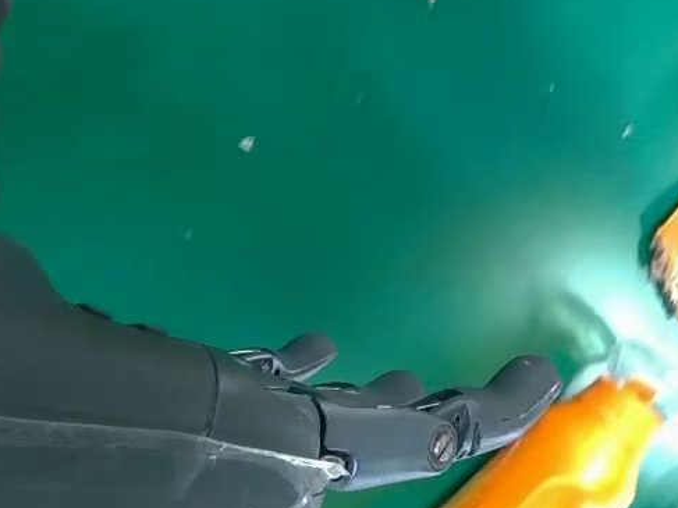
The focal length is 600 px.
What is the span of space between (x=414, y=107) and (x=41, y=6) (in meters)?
0.140

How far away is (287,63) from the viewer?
222mm

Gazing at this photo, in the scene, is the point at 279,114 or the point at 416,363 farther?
the point at 416,363

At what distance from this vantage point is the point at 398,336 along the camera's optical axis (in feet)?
1.036

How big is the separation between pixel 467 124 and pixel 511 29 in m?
0.046

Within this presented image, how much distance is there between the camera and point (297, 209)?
254 mm

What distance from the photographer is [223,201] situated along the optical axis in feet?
0.781

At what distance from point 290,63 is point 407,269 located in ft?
0.393

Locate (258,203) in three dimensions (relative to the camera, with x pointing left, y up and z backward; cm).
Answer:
(3.1, 2.0, -24.5)

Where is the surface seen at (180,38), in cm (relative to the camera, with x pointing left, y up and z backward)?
(5.2, 7.2, -20.3)

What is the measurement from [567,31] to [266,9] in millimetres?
148

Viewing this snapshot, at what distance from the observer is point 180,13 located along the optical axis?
19.9 centimetres

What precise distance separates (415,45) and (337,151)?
2.12 inches

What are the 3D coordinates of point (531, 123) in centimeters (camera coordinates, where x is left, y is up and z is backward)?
(-9.6, 6.5, -28.7)

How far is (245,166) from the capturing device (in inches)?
9.24

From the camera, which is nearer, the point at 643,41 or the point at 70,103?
the point at 70,103

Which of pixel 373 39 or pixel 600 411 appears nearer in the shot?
pixel 373 39

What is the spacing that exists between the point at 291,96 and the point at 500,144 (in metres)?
0.112

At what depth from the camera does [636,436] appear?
372mm

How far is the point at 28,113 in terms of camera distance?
0.642 feet

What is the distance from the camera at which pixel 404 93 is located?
0.819 feet
